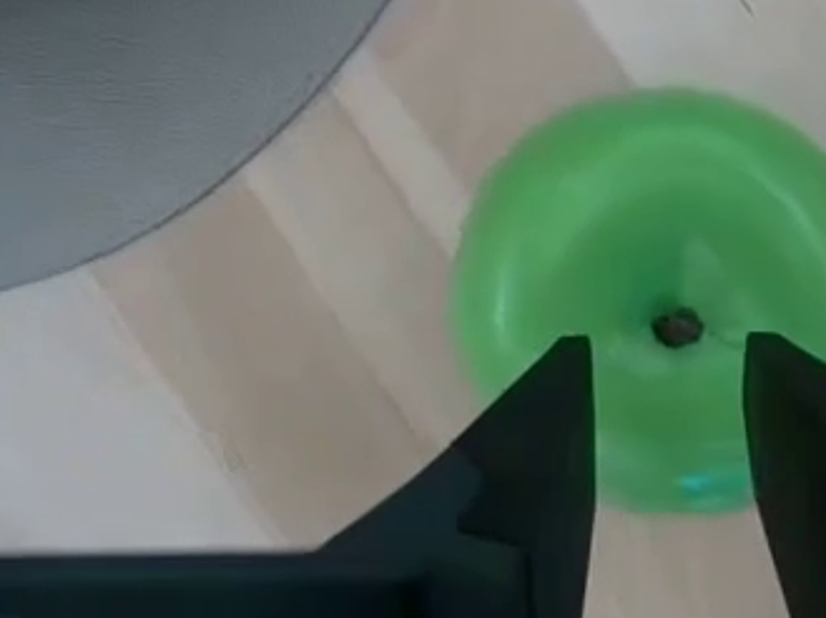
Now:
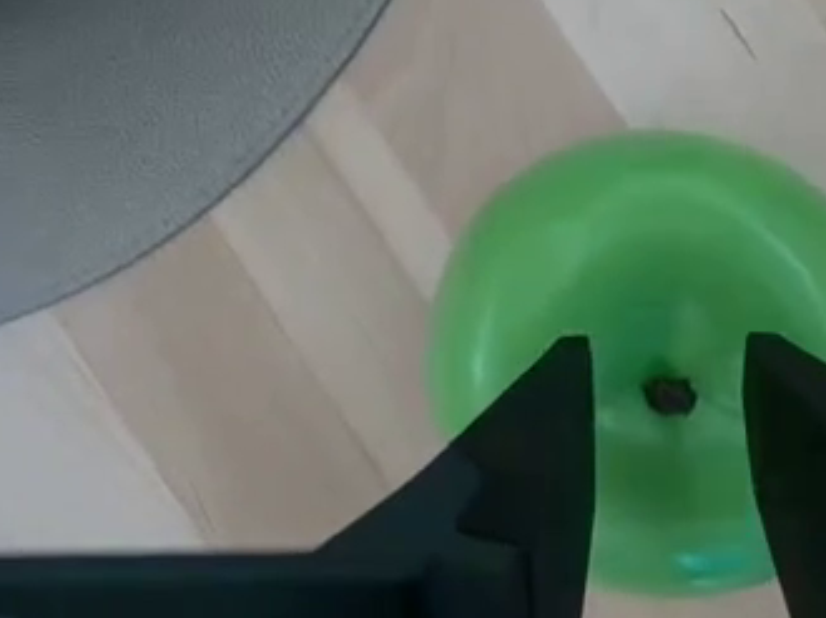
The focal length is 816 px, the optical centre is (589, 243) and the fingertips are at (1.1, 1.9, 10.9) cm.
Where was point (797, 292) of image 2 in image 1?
[797, 239]
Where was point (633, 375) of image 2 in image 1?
[643, 314]
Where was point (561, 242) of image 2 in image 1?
[574, 194]
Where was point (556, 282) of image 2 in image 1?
[571, 232]
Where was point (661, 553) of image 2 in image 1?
[663, 476]
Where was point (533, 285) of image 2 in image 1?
[549, 236]
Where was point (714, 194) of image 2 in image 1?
[719, 146]
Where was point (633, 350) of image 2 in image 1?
[643, 291]
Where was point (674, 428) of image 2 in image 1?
[679, 358]
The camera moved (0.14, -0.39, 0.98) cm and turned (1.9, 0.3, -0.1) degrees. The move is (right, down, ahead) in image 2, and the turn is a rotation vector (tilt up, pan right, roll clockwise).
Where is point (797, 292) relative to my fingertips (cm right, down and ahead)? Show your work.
Match in image 1: (797, 239)
Lens distortion: small
Corrected for the turn = (797, 239) rotated by (-1.9, -0.3, 0.1) degrees = (793, 266)
Disparity in y = 266 − 292 = -26 px
Pixels from centre = 266 − 243 = 23 px
Depth = (focal length × move down − pixels from centre × move ahead) ÷ disparity = (816 × (-0.39) − 23 × 0.98) ÷ (-26) = (-318.24 − 22.54) ÷ (-26) = -340.78 ÷ (-26) = 13.1 cm
Right of the camera = (x − centre x) × depth ÷ focal length = (797 − 589) × 13.1 ÷ 816 = 3.3 cm
Down from the camera = (y − centre y) × depth ÷ focal length = (292 − 243) × 13.1 ÷ 816 = 0.8 cm
Offset = (right, down, depth) − fingertips = (3.3, 0.8, 13.1) − (1.1, 1.9, 10.9) = (2.2, -1.1, 2.2) cm
Between the fingers? no
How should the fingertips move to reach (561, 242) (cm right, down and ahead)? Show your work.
Match in image 1: (574, 194)
Lens distortion: small
Corrected for the turn = (574, 194) rotated by (-1.9, -0.3, 0.1) degrees = (570, 221)
Disparity in y = 221 − 242 = -21 px
Pixels from centre = 221 − 243 = -22 px
Depth = (focal length × move down − pixels from centre × move ahead) ÷ disparity = (816 × (-0.39) − (-22) × 0.98) ÷ (-21) = (-318.24 − (-21.56)) ÷ (-21) = -296.68 ÷ (-21) = 14.1 cm
Right of the camera = (x − centre x) × depth ÷ focal length = (561 − 589) × 14.1 ÷ 816 = -0.5 cm
Down from the camera = (y − centre y) × depth ÷ focal length = (242 − 243) × 14.1 ÷ 816 = 0.0 cm
Offset = (right, down, depth) − fingertips = (-0.5, 0.0, 14.1) − (1.1, 1.9, 10.9) = (-1.6, -1.9, 3.2) cm
Between the fingers? no
